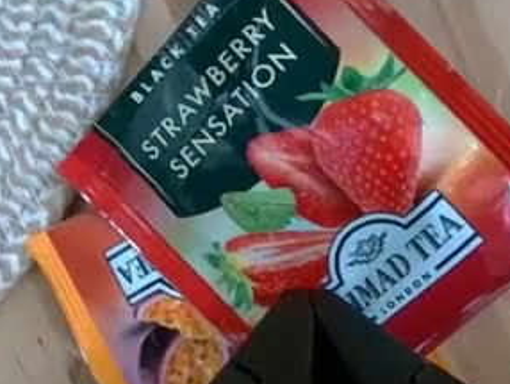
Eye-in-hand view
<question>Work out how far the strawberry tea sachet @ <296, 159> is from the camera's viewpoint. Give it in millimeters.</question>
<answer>approximately 107 millimeters</answer>
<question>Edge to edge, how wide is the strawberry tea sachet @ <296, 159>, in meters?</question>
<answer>approximately 0.075 meters</answer>
